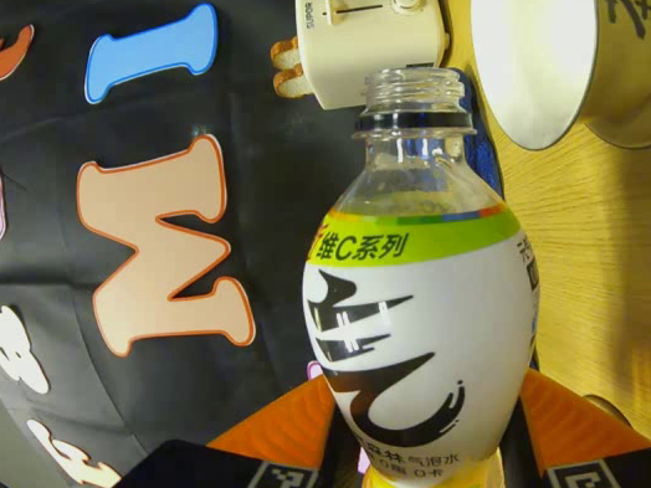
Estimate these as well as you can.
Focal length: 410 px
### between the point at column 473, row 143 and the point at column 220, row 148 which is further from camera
the point at column 220, row 148

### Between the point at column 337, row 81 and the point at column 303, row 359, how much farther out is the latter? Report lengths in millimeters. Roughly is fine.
about 211 mm

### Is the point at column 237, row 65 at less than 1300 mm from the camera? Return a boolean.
true

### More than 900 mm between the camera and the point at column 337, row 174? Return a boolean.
false

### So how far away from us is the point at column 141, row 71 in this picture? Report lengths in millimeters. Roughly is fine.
about 637 mm

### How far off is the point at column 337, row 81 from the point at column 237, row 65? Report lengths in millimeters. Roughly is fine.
about 267 mm

